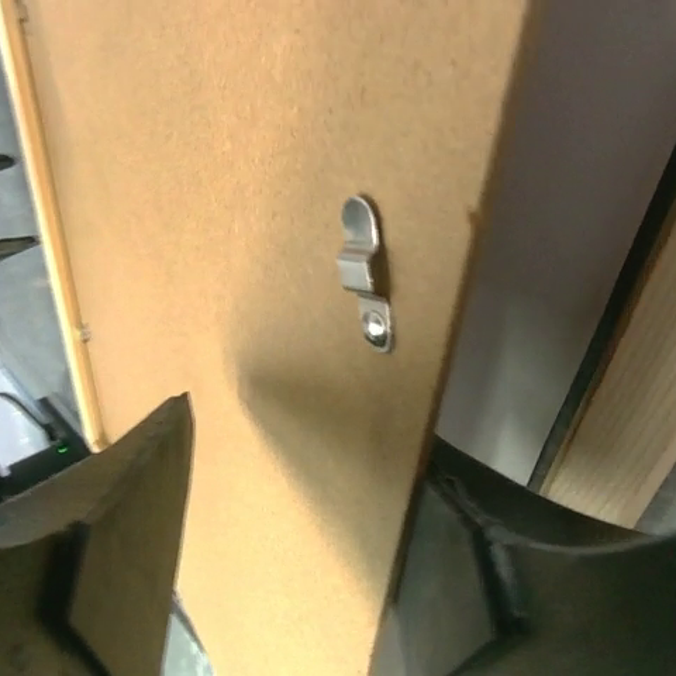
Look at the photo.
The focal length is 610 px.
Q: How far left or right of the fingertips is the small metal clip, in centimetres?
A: right: 1.3
